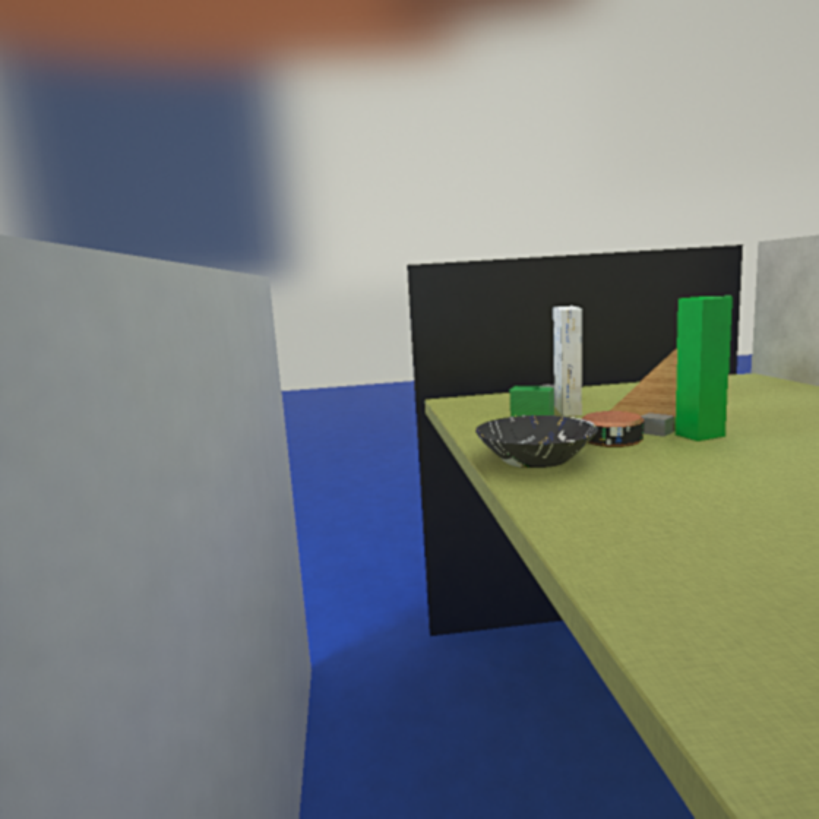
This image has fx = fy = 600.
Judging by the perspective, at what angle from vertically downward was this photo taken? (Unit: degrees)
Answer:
78
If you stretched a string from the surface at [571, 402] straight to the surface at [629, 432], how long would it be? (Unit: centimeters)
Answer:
21
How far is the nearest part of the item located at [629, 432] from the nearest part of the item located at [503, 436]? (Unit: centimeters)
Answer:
2
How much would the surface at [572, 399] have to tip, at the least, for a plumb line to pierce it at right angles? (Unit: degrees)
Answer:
90
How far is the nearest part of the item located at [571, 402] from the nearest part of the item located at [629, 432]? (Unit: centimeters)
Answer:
12
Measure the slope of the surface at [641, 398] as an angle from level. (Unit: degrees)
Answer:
90
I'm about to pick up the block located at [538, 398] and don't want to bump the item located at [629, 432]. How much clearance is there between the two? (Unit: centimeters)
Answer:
12
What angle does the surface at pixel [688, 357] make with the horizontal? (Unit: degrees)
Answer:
90
